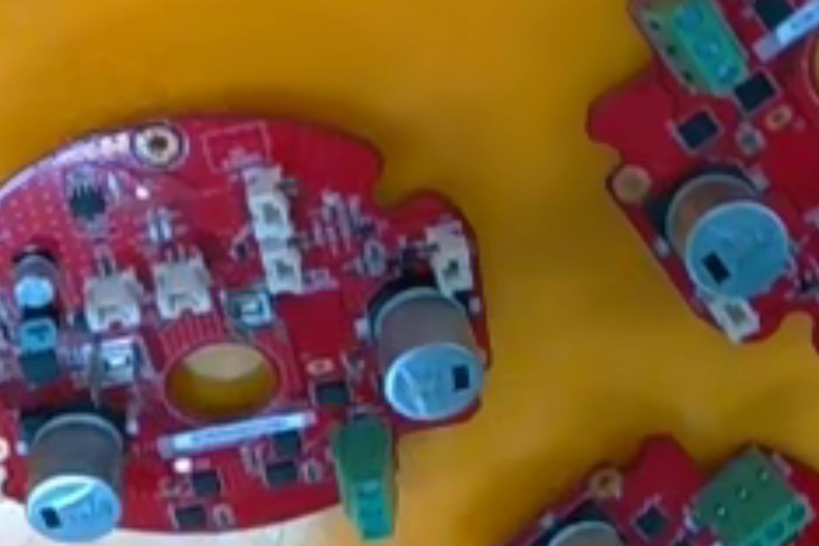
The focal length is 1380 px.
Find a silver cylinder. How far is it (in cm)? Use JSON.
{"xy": [71, 470], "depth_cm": 22.2}
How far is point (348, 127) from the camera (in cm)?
22.4
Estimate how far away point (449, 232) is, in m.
0.219
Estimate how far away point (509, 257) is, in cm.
23.6
